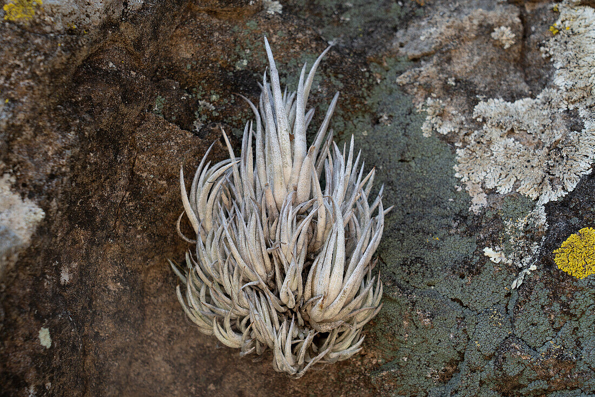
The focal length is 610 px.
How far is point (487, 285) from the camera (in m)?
0.225
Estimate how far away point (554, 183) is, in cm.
22.7
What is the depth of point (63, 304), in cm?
20.1
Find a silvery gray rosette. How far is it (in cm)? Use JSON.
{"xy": [284, 238], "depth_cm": 20.9}
